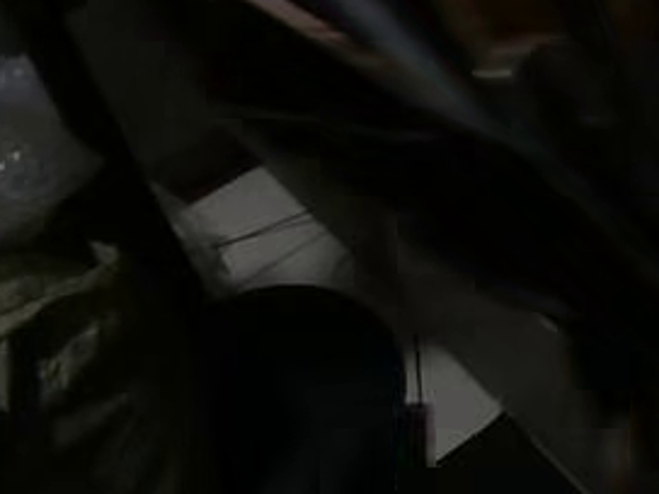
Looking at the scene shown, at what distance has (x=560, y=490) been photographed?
0.843 m

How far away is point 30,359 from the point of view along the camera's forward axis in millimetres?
761

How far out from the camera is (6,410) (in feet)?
2.434

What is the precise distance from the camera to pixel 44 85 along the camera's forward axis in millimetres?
795

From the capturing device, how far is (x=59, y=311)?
77.3cm

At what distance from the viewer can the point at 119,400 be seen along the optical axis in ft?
2.659

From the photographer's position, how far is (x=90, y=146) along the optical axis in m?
0.817

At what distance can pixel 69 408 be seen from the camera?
0.780 metres
